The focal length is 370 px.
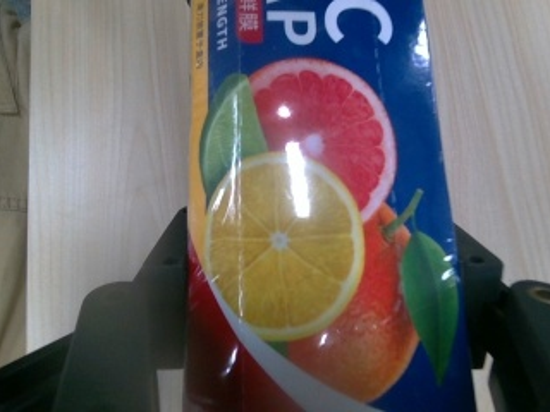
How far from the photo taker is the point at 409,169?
3.06 inches

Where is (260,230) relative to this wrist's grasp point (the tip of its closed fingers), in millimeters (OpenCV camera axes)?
(-10, -4, -39)

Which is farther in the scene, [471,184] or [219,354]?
[471,184]

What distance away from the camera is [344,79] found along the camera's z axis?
80 mm

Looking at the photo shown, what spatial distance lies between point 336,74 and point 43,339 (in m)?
0.220

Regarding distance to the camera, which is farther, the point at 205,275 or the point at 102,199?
the point at 102,199

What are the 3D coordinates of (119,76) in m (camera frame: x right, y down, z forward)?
(-0.101, -0.084, 0.239)

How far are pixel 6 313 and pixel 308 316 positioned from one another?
0.938 feet

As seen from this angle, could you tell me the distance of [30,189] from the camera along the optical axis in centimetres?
22.5

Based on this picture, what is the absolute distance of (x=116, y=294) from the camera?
7.0cm

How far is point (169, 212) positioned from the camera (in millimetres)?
221

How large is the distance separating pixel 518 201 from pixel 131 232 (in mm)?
227

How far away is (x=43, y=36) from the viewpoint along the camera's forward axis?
0.809ft

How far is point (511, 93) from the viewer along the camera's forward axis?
231mm

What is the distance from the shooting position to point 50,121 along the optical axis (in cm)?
23.4

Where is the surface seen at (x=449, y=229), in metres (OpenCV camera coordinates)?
(0.035, 0.005, 0.076)

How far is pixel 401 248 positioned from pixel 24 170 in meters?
0.302

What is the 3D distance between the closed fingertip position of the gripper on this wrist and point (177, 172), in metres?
0.134

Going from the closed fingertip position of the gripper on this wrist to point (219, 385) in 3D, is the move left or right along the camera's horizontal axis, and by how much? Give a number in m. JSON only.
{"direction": "left", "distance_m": 0.018}

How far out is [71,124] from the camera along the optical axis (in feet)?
0.766

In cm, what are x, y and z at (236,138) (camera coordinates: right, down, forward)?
(-0.8, -1.4, 7.7)

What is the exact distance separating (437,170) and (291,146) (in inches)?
1.22

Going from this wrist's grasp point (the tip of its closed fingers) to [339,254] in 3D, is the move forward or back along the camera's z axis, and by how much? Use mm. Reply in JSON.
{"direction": "back", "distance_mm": 39}

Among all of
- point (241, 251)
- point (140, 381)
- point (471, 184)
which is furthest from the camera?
point (471, 184)

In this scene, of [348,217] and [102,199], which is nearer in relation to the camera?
[348,217]

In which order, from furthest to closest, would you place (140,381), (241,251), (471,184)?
(471,184) → (241,251) → (140,381)

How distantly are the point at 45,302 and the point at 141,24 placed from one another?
0.186 m
